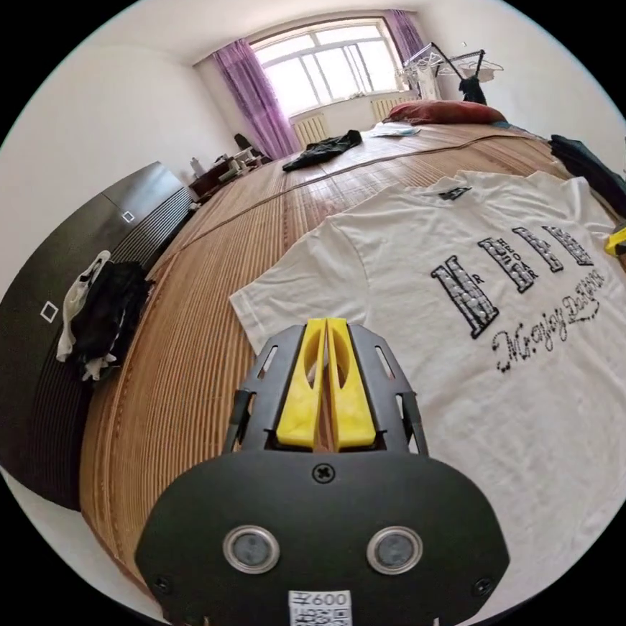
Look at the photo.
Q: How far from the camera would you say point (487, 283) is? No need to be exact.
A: Point (487, 283) sits about 8 in away.
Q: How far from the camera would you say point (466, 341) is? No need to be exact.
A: Point (466, 341) sits about 7 in away.
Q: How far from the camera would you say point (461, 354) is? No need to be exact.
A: Point (461, 354) sits about 7 in away.
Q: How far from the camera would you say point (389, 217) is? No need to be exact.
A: Point (389, 217) sits about 14 in away.
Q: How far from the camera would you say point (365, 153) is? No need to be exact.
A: Point (365, 153) sits about 28 in away.
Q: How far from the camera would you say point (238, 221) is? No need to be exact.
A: Point (238, 221) sits about 27 in away.
